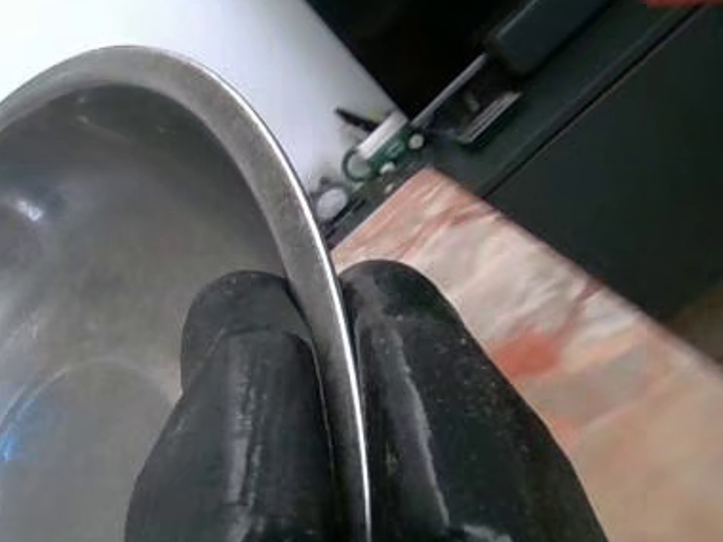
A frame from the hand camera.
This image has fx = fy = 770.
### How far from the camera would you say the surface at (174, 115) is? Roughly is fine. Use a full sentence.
By my estimate, the surface at (174, 115) is 12 centimetres from the camera.

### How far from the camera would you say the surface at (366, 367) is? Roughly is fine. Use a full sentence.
By my estimate, the surface at (366, 367) is 7 centimetres from the camera.

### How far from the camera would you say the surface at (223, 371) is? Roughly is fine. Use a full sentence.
By my estimate, the surface at (223, 371) is 7 centimetres from the camera.

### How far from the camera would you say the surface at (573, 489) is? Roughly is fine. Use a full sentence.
By my estimate, the surface at (573, 489) is 7 centimetres from the camera.

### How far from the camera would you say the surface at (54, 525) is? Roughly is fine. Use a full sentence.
By my estimate, the surface at (54, 525) is 16 centimetres from the camera.

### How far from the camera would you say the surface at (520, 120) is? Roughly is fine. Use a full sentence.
By my estimate, the surface at (520, 120) is 99 centimetres from the camera.

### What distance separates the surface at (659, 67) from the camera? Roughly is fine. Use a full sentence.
In this image, the depth of the surface at (659, 67) is roughly 90 centimetres.

